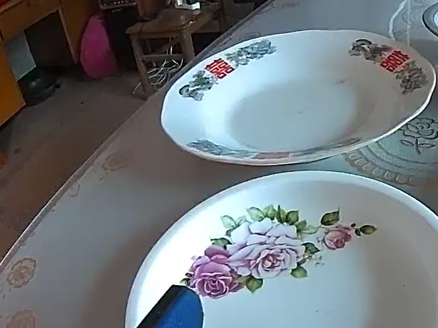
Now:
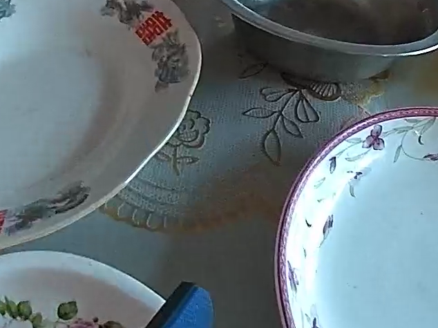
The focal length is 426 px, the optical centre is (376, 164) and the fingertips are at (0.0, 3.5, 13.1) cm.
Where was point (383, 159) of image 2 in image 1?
out of view
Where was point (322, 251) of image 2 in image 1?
out of view
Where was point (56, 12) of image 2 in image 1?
[312, 54]
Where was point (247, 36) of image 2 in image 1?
out of view
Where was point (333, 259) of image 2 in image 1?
out of view
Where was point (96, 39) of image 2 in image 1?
[347, 73]
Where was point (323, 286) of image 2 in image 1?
out of view
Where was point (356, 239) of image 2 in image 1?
out of view
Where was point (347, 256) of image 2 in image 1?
out of view
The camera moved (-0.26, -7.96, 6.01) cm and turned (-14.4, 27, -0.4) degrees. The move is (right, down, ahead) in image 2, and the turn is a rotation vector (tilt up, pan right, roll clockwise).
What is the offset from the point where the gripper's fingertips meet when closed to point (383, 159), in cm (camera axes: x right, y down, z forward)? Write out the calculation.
In image 1: out of view, so can't triangulate
Depth by eye ≈ 22.1 cm
Right of the camera = (x - centre x) * depth / focal length = (383 - 376) * 22.1 / 426 = 0.4 cm
Down from the camera = (y - centre y) * depth / focal length = (159 - 164) * 22.1 / 426 = -0.3 cm
Offset = (right, down, depth) - fingertips = (0.4, -0.3, 22.1) - (0.0, 3.5, 13.1) = (0.4, -3.8, 9.0) cm
Between the fingers? no
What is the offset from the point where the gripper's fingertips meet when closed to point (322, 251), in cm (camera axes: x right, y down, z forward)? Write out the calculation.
In image 1: out of view, so can't triangulate
Depth by eye ≈ 18.1 cm
Right of the camera = (x - centre x) * depth / focal length = (322 - 376) * 18.1 / 426 = -2.3 cm
Down from the camera = (y - centre y) * depth / focal length = (251 - 164) * 18.1 / 426 = 3.7 cm
Offset = (right, down, depth) - fingertips = (-2.3, 3.7, 18.1) - (0.0, 3.5, 13.1) = (-2.3, 0.2, 5.0) cm
Between the fingers? no
